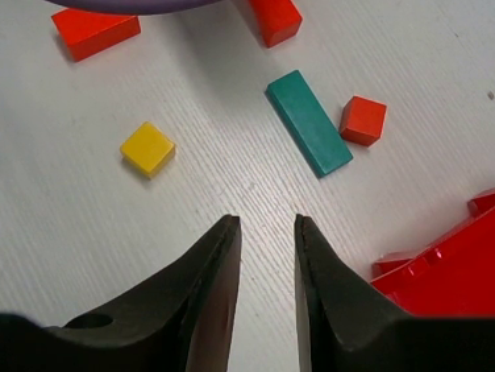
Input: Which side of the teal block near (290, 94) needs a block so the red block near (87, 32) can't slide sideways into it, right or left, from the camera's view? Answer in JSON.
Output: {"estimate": "left"}
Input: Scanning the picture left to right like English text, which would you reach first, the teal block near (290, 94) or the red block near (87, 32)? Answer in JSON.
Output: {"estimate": "the red block"}
